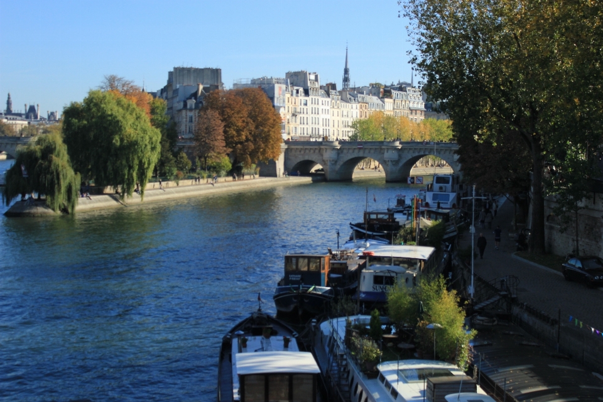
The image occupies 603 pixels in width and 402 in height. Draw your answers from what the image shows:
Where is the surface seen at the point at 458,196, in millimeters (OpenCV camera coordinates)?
(12703, -330, 60719)

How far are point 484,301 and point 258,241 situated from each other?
23193 millimetres

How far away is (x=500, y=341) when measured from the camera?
18.8 metres

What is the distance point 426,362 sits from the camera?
15.5 m

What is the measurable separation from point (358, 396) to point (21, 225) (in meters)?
39.6

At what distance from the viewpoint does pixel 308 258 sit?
28.8 meters

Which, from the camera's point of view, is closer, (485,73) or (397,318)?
(397,318)

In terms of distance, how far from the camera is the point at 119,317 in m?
27.1

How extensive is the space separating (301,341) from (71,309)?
1054 centimetres

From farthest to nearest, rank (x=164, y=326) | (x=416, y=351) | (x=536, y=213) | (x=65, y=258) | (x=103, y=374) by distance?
(x=65, y=258)
(x=536, y=213)
(x=164, y=326)
(x=103, y=374)
(x=416, y=351)

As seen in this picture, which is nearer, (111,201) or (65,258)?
(65,258)

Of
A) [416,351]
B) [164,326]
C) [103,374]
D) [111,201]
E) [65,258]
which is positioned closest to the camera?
[416,351]

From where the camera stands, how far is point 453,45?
29.9m

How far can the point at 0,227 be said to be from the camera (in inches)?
1954

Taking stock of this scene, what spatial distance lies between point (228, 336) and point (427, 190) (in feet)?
145

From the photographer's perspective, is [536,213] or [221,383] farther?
[536,213]

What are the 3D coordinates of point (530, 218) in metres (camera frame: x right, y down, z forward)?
(12.29, 0.96, 40.38)

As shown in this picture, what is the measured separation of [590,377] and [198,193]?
6459 cm

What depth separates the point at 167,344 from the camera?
942 inches

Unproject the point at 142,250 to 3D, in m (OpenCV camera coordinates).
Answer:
(-8.75, 2.71, 41.31)

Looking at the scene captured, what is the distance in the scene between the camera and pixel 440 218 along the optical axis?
47.7 metres

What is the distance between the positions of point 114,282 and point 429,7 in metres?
17.7

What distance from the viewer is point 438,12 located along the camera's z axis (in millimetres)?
30375
